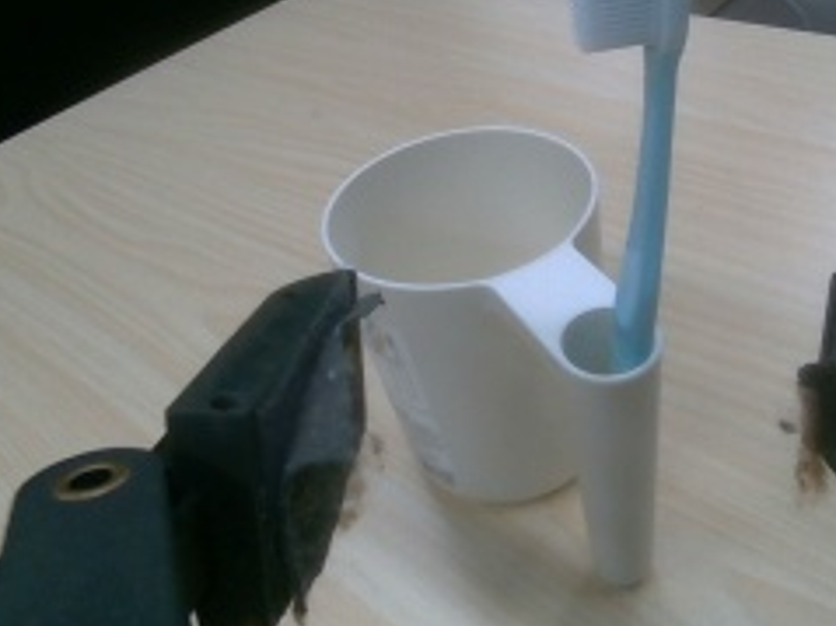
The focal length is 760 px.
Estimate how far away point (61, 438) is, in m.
0.29
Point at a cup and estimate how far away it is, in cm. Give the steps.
Location: (463, 222)
Opposite edges: (430, 138), (613, 581)
Apparent size = sqrt((613 - 430)^2 + (581 - 138)^2) = 479 px
Actual size ≈ 13.9 cm
Depth = focal length * actual size / apparent size = 760 * 13.9 / 479 = 22.1 cm
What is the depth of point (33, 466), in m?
0.28
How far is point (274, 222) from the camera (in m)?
0.38
